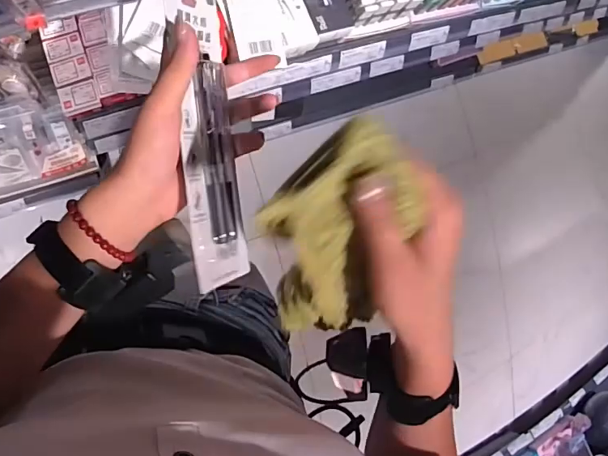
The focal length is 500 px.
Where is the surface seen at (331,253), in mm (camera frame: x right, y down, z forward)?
(16, 15, 284)

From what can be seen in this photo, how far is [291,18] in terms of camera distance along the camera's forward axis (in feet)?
2.18

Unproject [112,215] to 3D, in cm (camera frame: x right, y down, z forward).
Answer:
(-11.6, -0.7, 28.8)

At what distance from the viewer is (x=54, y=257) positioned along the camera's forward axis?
287 millimetres

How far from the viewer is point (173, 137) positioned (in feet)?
0.95

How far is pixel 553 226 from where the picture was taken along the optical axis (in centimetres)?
169.6

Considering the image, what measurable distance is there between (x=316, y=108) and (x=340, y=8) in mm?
565

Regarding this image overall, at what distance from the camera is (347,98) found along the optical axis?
1278mm

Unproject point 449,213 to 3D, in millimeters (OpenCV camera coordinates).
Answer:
(80, -6, 265)

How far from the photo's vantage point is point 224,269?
0.33 metres

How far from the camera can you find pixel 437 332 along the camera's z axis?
0.29 m

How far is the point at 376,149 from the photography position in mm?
227

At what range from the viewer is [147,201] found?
11.59 inches
